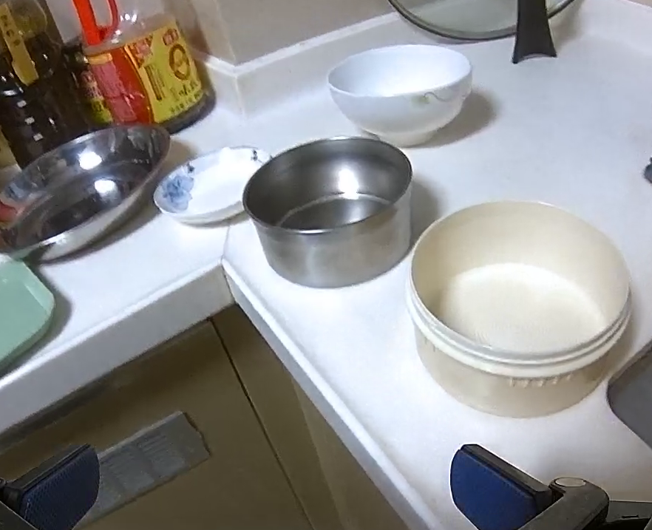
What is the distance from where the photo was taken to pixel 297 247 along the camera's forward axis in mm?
340

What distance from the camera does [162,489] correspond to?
517mm

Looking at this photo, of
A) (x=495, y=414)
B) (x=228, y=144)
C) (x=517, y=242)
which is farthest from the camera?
(x=228, y=144)

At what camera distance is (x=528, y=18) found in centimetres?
56.1

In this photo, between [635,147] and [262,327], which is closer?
[262,327]

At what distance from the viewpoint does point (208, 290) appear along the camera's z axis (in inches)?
15.80

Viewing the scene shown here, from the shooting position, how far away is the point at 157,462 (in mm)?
492

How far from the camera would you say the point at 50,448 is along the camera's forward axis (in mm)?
413

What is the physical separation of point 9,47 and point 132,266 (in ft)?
1.10

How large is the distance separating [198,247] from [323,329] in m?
0.14

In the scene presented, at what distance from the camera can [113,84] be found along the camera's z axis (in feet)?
1.81

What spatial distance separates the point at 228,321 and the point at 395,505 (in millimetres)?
240

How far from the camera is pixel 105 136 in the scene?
1.793ft

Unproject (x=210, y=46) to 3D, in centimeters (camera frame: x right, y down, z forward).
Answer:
(-13.0, -25.8, 60.6)

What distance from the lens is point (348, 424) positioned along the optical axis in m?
0.28

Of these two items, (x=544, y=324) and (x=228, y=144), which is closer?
(x=544, y=324)

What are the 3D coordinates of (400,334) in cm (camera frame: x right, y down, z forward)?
(4.3, 4.0, 31.7)

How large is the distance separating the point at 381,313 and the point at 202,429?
0.852ft

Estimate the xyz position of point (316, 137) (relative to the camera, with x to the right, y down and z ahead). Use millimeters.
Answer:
(-8, -123, 525)

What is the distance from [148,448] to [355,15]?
519 millimetres

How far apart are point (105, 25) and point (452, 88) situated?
365mm

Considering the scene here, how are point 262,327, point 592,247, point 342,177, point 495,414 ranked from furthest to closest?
point 342,177
point 262,327
point 592,247
point 495,414

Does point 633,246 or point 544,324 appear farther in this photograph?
point 633,246
